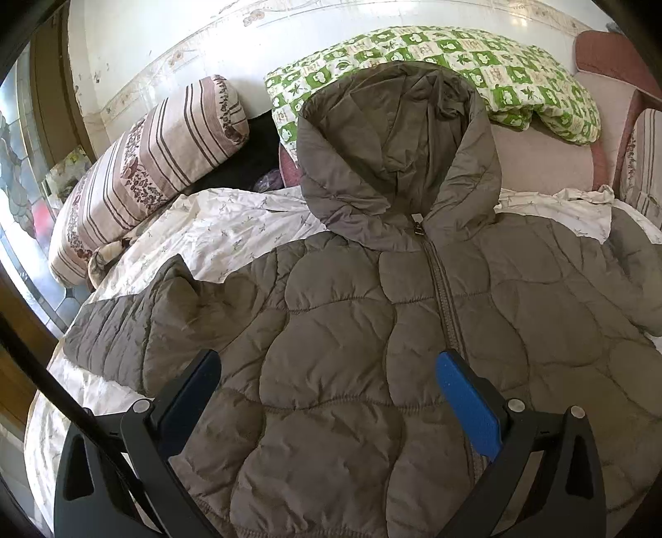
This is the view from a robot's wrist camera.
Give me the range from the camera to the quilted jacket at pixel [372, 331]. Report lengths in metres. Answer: approx. 0.208 m
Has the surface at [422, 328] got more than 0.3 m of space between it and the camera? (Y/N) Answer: N
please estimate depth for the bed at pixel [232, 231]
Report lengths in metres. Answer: approx. 0.434 m
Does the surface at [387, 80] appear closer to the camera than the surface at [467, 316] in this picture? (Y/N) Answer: N
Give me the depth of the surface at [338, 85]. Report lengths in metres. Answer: approx. 0.257 m
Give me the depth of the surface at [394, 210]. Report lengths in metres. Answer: approx. 0.318 m
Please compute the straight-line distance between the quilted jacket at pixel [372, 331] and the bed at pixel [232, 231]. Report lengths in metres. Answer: approx. 0.335 m
